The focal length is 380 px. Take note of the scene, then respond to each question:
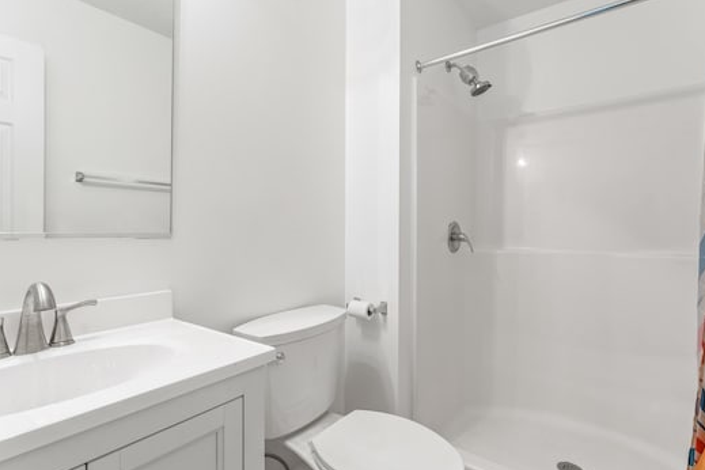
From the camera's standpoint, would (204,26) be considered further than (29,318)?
Yes

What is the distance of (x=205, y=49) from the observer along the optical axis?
4.04 feet

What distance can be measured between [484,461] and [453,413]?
49 centimetres

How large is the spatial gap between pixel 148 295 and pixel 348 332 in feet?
2.88

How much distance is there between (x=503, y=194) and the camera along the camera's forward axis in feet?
6.98

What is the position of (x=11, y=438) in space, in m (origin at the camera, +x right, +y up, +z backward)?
(-0.46, -0.27, -0.52)

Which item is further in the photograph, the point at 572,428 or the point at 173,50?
the point at 572,428

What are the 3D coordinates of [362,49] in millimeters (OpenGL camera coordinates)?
(46, 808, -1661)

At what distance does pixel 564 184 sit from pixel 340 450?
1696 mm

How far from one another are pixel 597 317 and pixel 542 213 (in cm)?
59

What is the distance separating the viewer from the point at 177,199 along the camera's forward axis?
1159mm

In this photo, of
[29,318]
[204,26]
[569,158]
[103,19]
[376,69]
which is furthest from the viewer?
[569,158]

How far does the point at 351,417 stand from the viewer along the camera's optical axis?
4.09 ft

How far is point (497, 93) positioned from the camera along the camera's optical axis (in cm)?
214

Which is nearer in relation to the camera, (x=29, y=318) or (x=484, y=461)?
(x=29, y=318)

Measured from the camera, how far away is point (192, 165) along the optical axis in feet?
3.91

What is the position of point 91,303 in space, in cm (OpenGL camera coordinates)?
(-65, -17, -96)

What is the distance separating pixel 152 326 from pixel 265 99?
857 millimetres

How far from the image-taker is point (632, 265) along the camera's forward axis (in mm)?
1720

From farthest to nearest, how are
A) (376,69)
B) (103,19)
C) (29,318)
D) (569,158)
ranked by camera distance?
1. (569,158)
2. (376,69)
3. (103,19)
4. (29,318)

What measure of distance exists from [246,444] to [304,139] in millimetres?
1115

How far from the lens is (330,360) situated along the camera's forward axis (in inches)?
51.9

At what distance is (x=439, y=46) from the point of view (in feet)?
5.90
